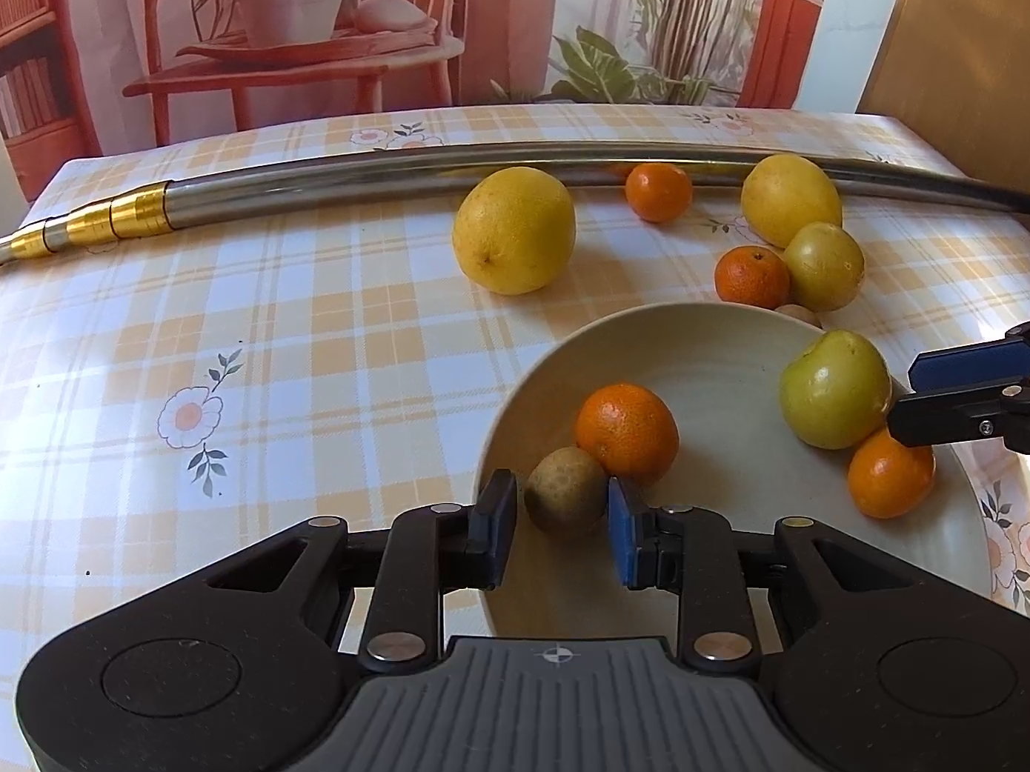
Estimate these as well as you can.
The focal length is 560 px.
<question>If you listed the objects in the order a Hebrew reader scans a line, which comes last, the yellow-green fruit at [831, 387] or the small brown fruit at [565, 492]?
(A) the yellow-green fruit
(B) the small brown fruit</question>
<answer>B</answer>
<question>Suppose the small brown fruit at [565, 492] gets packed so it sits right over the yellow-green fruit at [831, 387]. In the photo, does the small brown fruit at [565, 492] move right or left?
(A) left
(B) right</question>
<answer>B</answer>
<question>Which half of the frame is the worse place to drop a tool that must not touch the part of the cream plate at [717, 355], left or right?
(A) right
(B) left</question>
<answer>A</answer>
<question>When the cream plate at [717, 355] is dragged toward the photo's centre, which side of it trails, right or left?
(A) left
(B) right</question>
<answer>B</answer>
